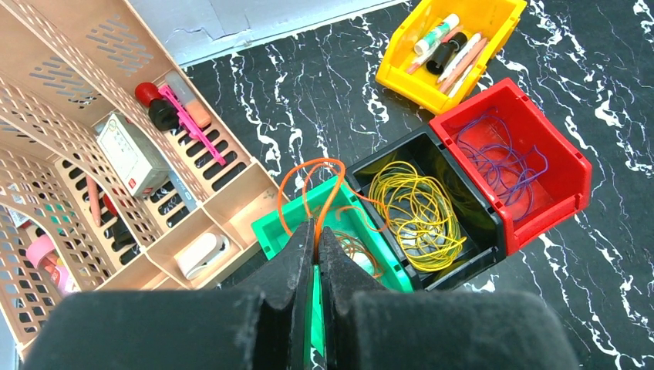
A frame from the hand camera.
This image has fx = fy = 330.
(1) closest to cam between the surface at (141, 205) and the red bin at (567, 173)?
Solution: red bin at (567, 173)
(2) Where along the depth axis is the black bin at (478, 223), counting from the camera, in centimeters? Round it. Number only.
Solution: 39
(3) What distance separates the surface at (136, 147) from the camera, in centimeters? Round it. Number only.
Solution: 45
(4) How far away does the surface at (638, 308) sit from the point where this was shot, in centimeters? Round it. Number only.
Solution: 39
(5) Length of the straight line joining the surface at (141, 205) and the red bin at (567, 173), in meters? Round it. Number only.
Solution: 0.55
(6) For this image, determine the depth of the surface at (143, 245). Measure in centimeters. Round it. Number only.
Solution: 38
